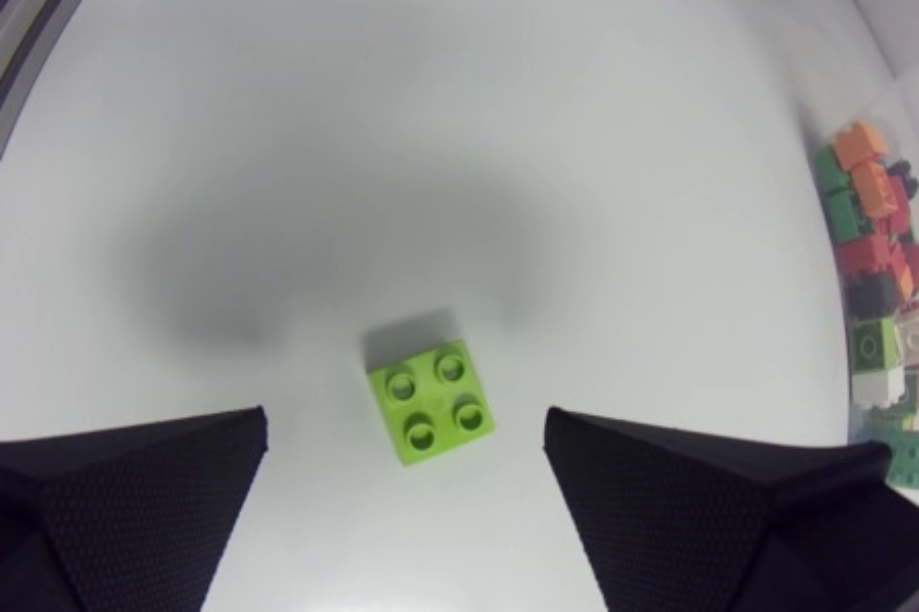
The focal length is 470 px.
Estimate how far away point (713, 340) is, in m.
0.182
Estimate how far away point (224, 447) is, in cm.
8.4
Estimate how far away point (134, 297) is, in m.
0.151
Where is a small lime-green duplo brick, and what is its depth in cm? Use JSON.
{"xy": [426, 391], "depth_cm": 14.2}
